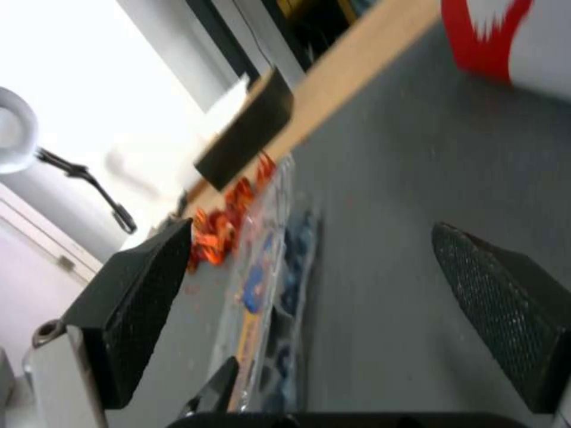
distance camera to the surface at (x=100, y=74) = 75.4 cm.
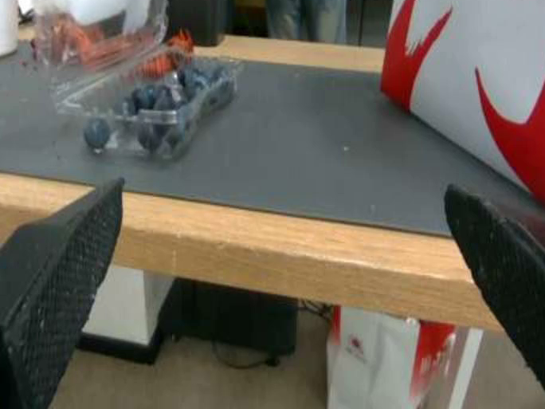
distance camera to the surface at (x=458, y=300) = 20.6 cm.
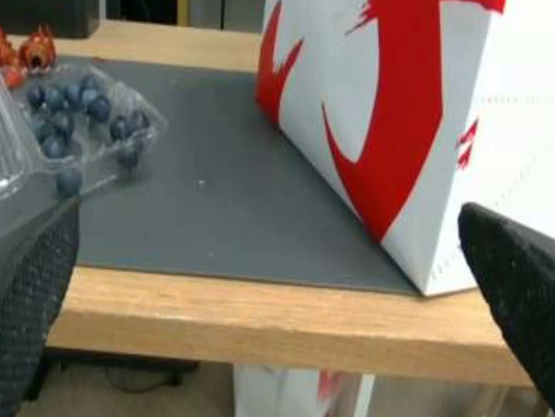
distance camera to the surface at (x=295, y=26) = 39.4 cm.
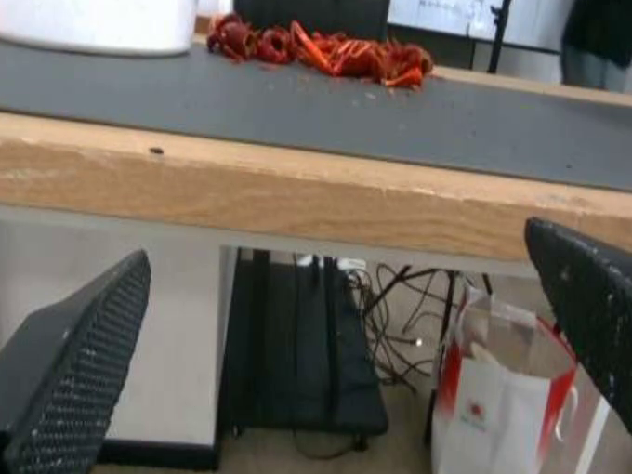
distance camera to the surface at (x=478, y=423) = 104.3 cm.
